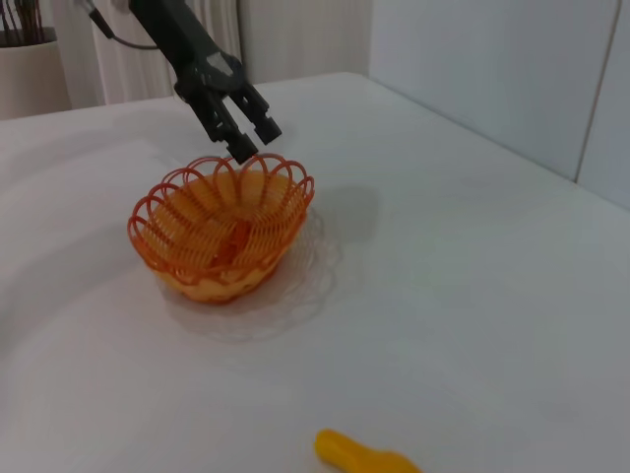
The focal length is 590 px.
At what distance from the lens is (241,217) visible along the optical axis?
457mm

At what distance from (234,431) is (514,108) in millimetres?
449

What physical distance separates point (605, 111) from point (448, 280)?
222mm

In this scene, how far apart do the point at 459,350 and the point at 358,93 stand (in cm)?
51.2

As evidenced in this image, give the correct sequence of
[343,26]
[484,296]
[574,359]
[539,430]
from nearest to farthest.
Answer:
[539,430]
[574,359]
[484,296]
[343,26]

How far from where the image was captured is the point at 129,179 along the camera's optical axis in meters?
0.571

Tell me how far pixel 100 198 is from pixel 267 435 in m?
0.318

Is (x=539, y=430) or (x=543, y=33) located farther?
(x=543, y=33)

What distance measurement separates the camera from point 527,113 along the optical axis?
0.595m

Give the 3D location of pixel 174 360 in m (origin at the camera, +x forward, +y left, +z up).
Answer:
(0.356, 0.087, -0.073)

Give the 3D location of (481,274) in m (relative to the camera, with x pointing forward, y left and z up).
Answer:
(0.430, -0.116, -0.026)

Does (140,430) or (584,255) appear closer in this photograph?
(140,430)

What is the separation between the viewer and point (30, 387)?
339 millimetres

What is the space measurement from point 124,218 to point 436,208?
0.874ft

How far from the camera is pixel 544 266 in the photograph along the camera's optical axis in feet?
1.437

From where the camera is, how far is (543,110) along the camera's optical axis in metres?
0.574

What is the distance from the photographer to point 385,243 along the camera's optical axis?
467 mm

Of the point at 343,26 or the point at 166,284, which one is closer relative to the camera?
the point at 166,284

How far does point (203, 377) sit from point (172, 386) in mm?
17

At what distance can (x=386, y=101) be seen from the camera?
77.0cm

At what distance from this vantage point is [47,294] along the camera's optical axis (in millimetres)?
415

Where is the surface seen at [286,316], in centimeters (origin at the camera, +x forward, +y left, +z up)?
(39.0, 2.2, -5.2)

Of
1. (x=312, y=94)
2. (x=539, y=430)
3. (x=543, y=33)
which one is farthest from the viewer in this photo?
(x=312, y=94)
